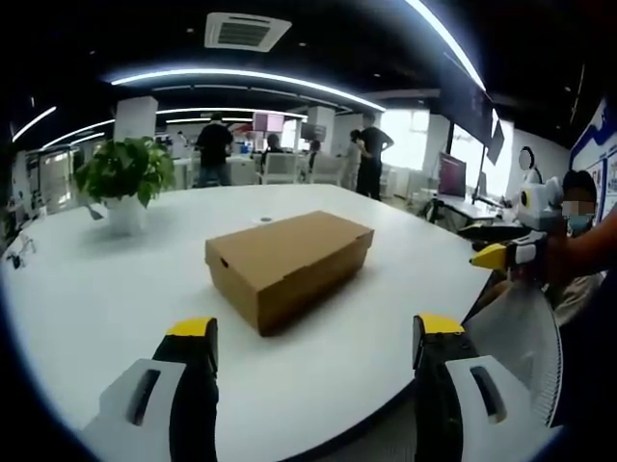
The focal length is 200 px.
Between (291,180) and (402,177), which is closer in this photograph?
(291,180)

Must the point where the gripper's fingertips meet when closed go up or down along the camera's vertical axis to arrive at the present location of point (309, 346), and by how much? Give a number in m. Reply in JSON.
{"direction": "down", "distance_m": 0.111}

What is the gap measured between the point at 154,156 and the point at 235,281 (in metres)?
0.515

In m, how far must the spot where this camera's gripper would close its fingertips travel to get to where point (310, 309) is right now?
0.210

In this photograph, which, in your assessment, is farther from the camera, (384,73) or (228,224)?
(384,73)

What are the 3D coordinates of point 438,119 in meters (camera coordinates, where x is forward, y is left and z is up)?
(3.893, -3.072, 2.756)

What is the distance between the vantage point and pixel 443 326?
84 mm

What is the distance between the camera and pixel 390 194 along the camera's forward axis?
5048mm

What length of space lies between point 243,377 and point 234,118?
6.967 meters

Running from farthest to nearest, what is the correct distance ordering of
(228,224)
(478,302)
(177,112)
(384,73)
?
1. (177,112)
2. (384,73)
3. (228,224)
4. (478,302)

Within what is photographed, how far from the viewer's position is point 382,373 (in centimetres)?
20.6

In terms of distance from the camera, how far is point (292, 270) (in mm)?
259

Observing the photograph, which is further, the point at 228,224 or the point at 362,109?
the point at 362,109

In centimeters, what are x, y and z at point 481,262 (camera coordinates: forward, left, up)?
(17.6, -19.2, -3.8)

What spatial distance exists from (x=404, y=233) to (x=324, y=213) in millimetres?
362

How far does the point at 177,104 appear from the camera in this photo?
4160 millimetres

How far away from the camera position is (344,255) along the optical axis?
357 mm

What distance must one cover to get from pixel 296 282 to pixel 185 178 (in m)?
3.192

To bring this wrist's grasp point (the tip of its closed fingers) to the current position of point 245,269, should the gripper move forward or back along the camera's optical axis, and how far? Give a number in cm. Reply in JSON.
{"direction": "forward", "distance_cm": 12.3}

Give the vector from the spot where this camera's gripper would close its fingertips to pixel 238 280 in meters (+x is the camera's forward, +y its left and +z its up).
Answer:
(0.118, 0.097, -0.015)

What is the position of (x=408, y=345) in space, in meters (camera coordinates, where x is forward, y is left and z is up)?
(0.251, -0.141, -0.177)

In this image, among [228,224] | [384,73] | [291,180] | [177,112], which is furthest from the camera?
[177,112]

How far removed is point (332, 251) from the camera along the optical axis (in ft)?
1.052

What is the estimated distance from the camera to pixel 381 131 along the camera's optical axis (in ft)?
8.643

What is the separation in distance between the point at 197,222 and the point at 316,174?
286.3cm

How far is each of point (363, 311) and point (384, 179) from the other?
4.937m

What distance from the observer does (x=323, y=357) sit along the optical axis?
0.756ft
